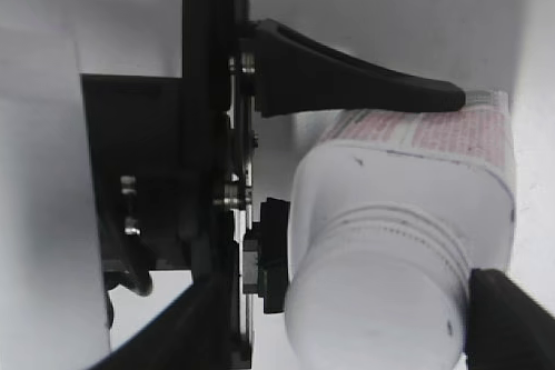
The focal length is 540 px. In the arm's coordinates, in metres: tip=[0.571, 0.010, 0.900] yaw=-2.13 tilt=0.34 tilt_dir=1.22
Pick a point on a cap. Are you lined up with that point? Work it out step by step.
Cap: pixel (352, 341)
Going straight down, the gripper lands at: (348, 313)
Gap right in the image ≈ 0.003 m
Gap up in the image ≈ -0.003 m
Image right, in the arm's axes = (cos(yaw), sin(yaw)) = (cos(-2.13), sin(-2.13)) = (-0.531, -0.848)
Image up, in the arm's axes = (-sin(yaw), cos(yaw)) = (0.848, -0.531)
Move = gap right × image right + gap up × image up = 0.003 × (-0.531, -0.848) + (-0.003) × (0.848, -0.531) = (-0.004, -0.001) m
Goal = tip + move = (0.571, 0.010) + (-0.004, -0.001) = (0.567, 0.009) m
Length of the move = √((-0.004)² + (-0.001)²) = 0.004 m
Lined up (within 0.02 m)? 0.004 < 0.02, so yes
